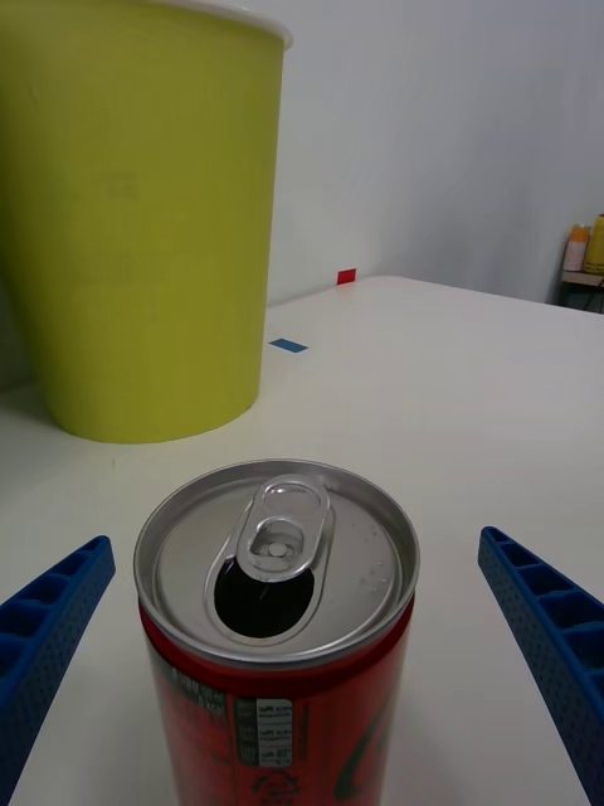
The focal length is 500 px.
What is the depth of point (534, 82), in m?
0.92
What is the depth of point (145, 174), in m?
0.24
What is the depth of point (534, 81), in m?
0.91
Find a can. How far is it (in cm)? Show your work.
Location: (276, 631)
Edges: (146, 632), (408, 632)
Size in pixels = 408 - 146 = 262 px
Actual size: about 4.5 cm
Distance from the camera = focal length * actual size / size in pixels = 500 * 4.5 / 262 = 8.6 cm
